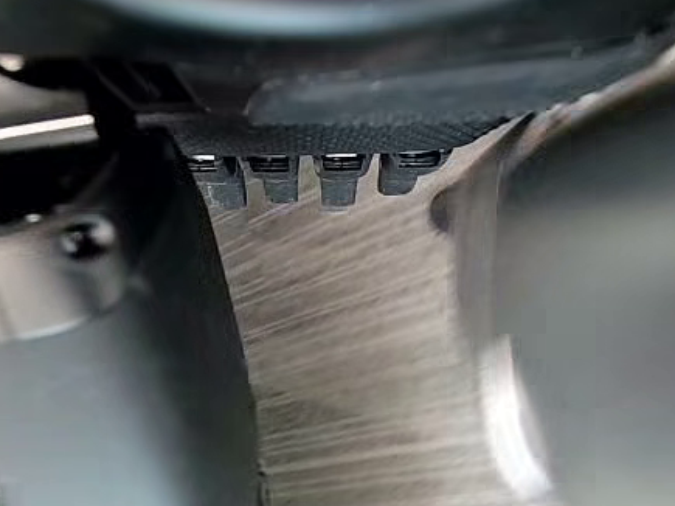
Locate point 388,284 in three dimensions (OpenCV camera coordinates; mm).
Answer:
(75, 47, 689)

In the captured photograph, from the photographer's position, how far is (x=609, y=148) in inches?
2.35

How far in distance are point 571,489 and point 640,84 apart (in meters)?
0.062

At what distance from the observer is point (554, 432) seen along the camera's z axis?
0.074m

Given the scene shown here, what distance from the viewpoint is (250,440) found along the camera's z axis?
83mm

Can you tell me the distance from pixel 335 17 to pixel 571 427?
0.068m

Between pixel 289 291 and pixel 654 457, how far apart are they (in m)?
0.687

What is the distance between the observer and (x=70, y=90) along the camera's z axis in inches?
2.13

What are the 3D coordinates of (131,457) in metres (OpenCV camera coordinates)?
(-0.027, 0.027, 0.058)

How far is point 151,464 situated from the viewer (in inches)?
2.36

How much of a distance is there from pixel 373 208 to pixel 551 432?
24.35 inches

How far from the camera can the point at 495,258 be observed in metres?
0.076

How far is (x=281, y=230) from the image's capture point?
739 mm

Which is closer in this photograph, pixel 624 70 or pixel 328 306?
pixel 624 70

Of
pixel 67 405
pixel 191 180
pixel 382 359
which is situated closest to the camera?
pixel 67 405

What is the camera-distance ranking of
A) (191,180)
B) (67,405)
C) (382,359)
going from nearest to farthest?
(67,405) < (191,180) < (382,359)

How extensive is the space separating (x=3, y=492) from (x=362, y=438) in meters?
0.732

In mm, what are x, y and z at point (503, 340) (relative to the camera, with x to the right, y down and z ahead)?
(26, 14, 74)

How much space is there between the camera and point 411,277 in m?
0.677

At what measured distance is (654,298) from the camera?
0.053 metres

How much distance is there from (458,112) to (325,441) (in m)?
0.768

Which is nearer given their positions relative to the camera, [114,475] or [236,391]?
[114,475]
